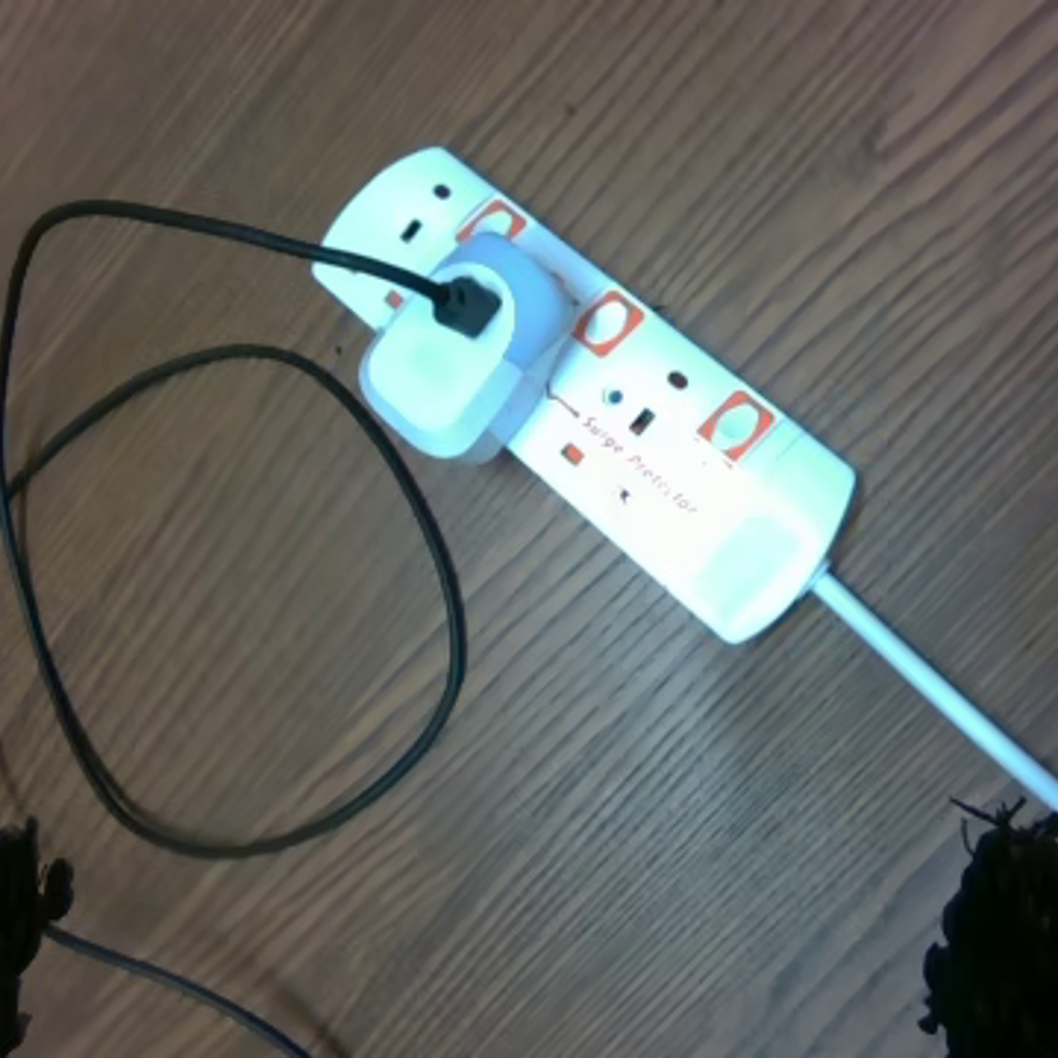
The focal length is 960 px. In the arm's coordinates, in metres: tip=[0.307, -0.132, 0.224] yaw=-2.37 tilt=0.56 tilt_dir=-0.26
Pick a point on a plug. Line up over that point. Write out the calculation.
Plug: pixel (462, 354)
Spot straight below the gripper: (720, 663)
Gap right in the picture ≈ -0.071 m
Gap up in the picture ≈ 0.097 m
Picture right, in the arm's axes = (cos(yaw), sin(yaw)) = (cos(-2.37), sin(-2.37)) = (-0.717, -0.697)
Picture up, in the arm's axes = (-sin(yaw), cos(yaw)) = (0.697, -0.717)
Move = gap right × picture right + gap up × picture up = -0.071 × (-0.717, -0.697) + 0.097 × (0.697, -0.717) = (0.119, -0.020) m
Goal = tip + move = (0.307, -0.132) + (0.119, -0.020) = (0.426, -0.152) m
Length of the move = √(0.119² + (-0.020)²) = 0.121 m
Lined up to begin with (within 0.02 m)? 0.121 ≥ 0.02, so no
